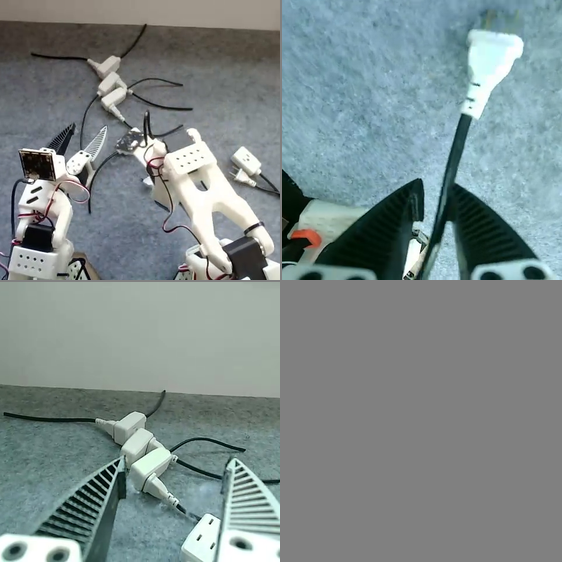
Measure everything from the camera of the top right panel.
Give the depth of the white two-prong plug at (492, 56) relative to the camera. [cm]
approximately 11.5 cm
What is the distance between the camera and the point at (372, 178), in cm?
approximately 19.1 cm
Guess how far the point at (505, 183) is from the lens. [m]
approximately 0.175 m
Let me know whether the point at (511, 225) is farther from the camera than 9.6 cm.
yep
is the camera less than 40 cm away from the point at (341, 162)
yep
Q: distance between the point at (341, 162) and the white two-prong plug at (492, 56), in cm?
approximately 12.4 cm
